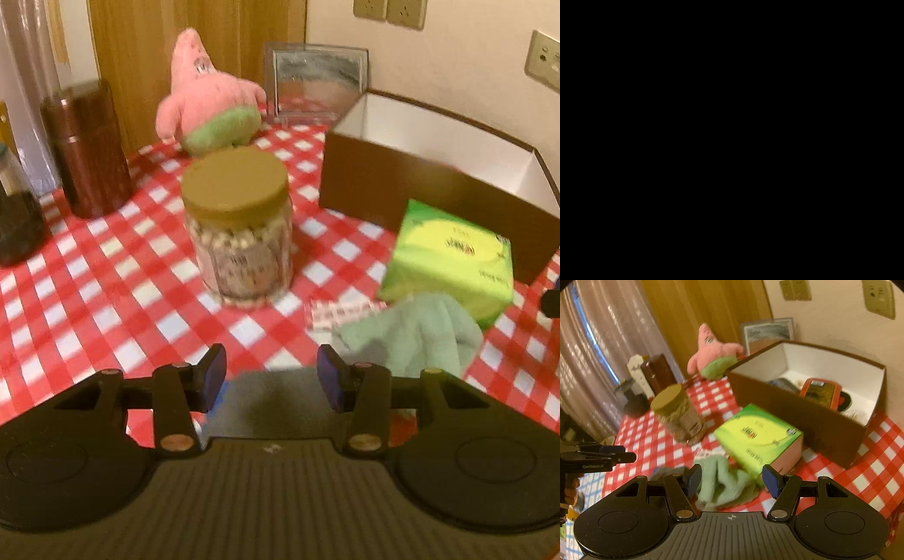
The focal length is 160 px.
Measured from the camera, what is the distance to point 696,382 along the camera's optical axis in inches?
26.13

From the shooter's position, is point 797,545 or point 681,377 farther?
point 681,377

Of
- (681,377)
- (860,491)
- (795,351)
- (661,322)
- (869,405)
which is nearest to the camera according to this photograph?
(860,491)

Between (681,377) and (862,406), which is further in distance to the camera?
(681,377)

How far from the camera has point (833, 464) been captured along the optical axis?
25.6cm

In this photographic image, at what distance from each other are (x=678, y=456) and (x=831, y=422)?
1.155 ft

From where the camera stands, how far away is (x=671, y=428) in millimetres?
368

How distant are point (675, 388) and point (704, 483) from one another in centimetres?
23.2

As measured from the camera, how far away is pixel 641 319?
3.407 ft

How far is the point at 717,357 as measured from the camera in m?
0.554

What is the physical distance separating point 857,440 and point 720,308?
69.3cm

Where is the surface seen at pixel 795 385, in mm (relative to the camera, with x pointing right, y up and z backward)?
(184, 124, -426)

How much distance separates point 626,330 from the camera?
1042 millimetres

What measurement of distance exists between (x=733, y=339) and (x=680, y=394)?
1.578 ft

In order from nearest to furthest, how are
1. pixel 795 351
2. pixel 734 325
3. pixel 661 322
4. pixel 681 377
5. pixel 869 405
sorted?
pixel 869 405 → pixel 795 351 → pixel 661 322 → pixel 734 325 → pixel 681 377

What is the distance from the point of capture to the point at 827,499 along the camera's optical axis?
2.60 inches

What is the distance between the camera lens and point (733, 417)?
0.308m

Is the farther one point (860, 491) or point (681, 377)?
point (681, 377)

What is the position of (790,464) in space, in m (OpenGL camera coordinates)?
(0.101, -0.062, -0.262)

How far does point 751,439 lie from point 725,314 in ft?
2.012

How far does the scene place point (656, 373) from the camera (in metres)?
0.533

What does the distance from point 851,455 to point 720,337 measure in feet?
2.225

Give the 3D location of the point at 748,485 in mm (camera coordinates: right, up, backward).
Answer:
(28, -93, -253)
